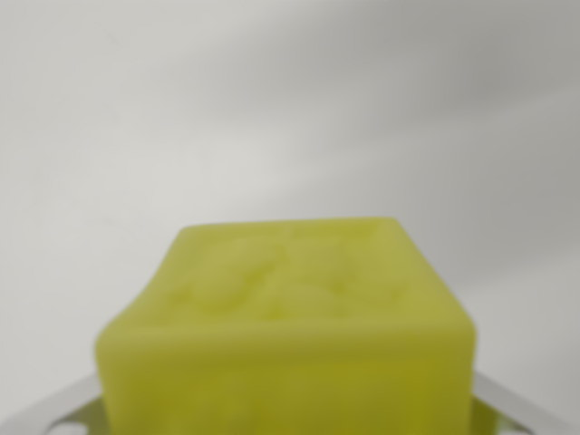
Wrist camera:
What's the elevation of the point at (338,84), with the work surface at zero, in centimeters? It's 0.0 cm up.
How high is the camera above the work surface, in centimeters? It's 31.8 cm up.
